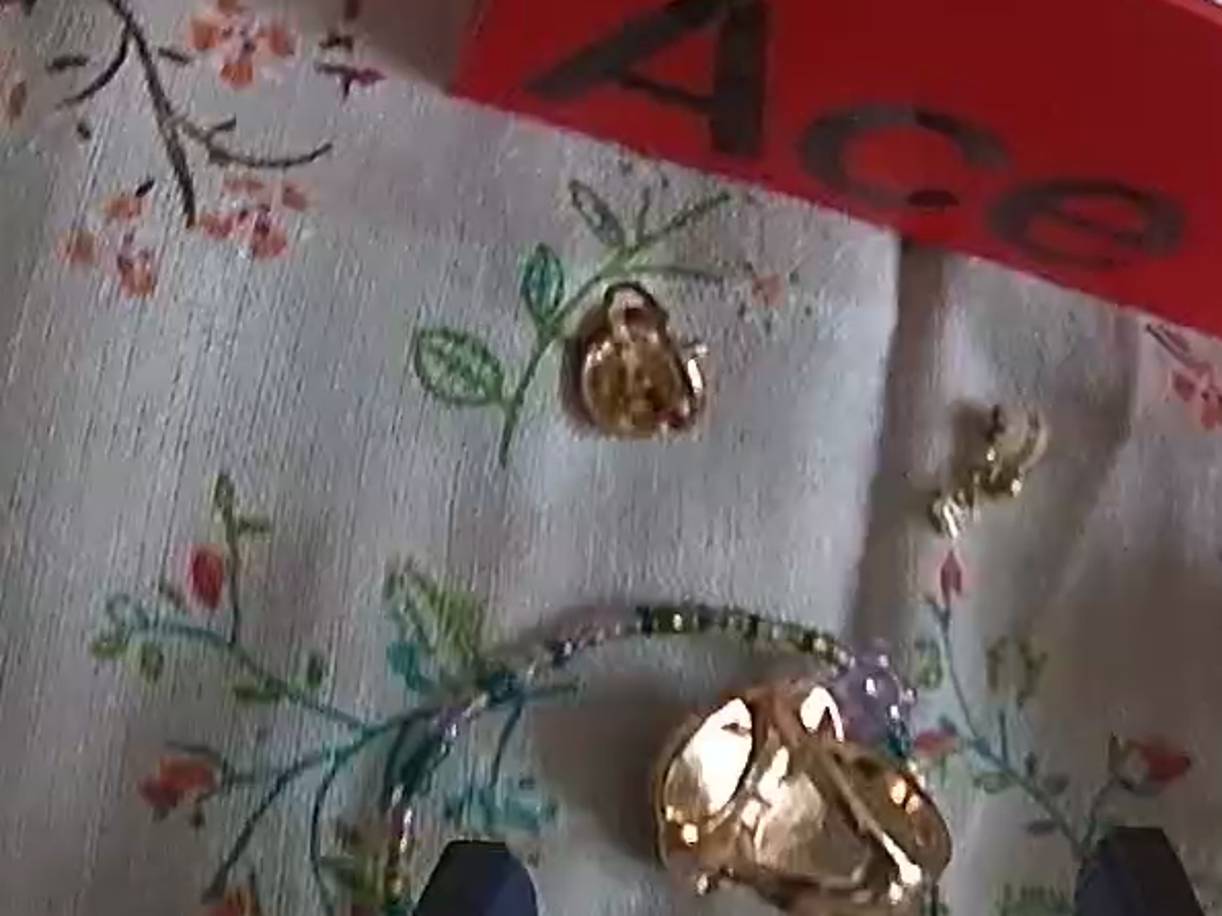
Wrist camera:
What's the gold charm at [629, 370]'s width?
14 millimeters
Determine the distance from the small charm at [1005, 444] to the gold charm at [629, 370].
45 millimeters
